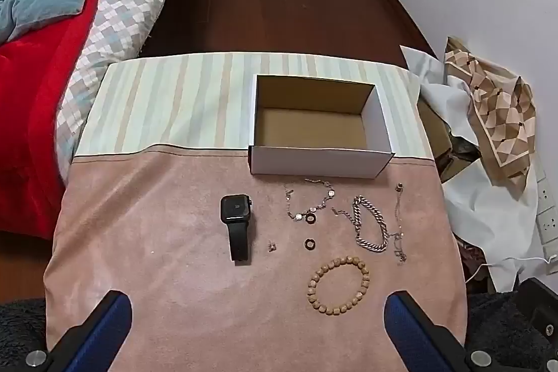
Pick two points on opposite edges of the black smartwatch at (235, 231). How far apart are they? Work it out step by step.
Real span ≈ 7.9 cm
Endpoints: (235, 195), (235, 262)
Apparent span = 262 − 195 = 67 px
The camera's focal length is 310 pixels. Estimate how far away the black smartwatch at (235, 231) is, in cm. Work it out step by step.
Distance = focal length × real span ÷ apparent span = 310 × 7.9 ÷ 67 = 36.6 cm
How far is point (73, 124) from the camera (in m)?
0.428
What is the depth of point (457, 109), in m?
0.772
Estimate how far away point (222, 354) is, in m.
0.326
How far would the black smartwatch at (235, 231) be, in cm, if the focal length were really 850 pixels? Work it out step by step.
Distance = focal length × real span ÷ apparent span = 850 × 7.9 ÷ 67 = 100.2 cm
